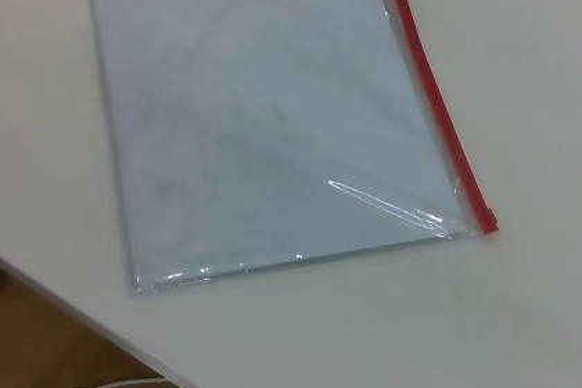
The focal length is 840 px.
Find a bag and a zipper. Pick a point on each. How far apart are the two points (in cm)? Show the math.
Bag: pixel (258, 104), depth: about 59.2 cm
Zipper: pixel (424, 79), depth: about 61.8 cm
Offset in the image plane: about 12.1 cm
Depth offset = 61.8 - 59.2 = 2.6 cm
Distance = sqrt(offset in the image plane^2 + depth offset^2) = sqrt(12.1^2 + 2.6^2) = 12.4 cm
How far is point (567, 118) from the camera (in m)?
0.613
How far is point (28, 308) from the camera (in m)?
1.472
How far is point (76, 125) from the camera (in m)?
0.571
